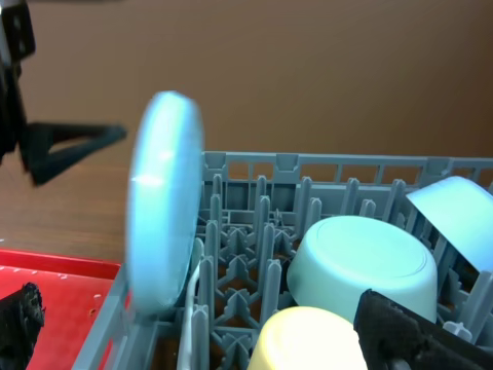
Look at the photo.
From the end effector fingertips to the bowl located at 485,231 it is 29 centimetres.
